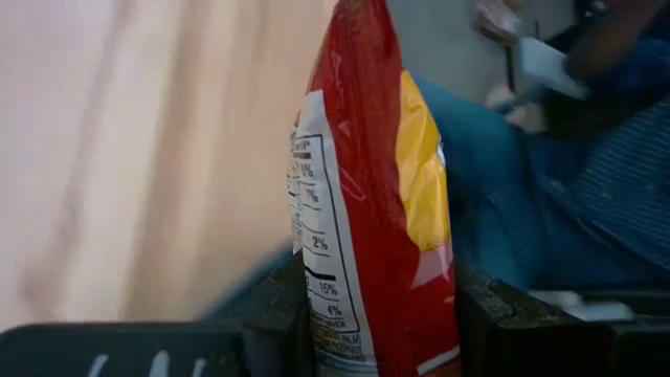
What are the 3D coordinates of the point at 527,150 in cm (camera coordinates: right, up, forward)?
(40.9, 9.0, 72.9)

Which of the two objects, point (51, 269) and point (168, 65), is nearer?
point (51, 269)

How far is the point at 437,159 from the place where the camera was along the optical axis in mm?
66

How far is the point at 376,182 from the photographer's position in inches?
2.51

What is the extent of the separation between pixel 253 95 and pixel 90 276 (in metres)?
0.199

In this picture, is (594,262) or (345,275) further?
(594,262)

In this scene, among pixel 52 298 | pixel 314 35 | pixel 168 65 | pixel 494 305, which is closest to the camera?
pixel 494 305

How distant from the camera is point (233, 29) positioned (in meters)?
0.326

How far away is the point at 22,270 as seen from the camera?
0.714ft

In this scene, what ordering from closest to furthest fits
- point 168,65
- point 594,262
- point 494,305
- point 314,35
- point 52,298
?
point 494,305 < point 52,298 < point 168,65 < point 314,35 < point 594,262

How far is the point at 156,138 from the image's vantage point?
27.3 cm

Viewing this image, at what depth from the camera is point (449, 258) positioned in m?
0.067

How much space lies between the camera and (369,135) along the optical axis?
6.5cm

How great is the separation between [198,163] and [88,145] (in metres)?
0.077

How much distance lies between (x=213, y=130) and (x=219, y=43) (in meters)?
0.086

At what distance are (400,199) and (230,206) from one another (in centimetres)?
25.5

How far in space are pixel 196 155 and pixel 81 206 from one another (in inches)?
3.52

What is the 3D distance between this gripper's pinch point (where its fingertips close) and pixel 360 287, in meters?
0.044

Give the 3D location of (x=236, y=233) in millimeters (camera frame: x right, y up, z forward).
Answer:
(-88, -36, 294)

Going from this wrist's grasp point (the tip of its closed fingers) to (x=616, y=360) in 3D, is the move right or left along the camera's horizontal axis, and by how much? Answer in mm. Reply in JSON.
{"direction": "right", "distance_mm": 19}

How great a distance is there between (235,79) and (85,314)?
0.223 meters

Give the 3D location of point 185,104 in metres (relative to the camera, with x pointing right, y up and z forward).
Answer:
(-0.131, 0.075, 0.290)

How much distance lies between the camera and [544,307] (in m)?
0.060

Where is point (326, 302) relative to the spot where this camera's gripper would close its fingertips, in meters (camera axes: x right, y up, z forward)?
(-0.013, -0.004, -0.040)

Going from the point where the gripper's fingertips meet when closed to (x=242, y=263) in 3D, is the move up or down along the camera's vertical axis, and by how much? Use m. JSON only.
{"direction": "down", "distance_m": 0.043}

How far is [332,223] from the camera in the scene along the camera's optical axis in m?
0.066
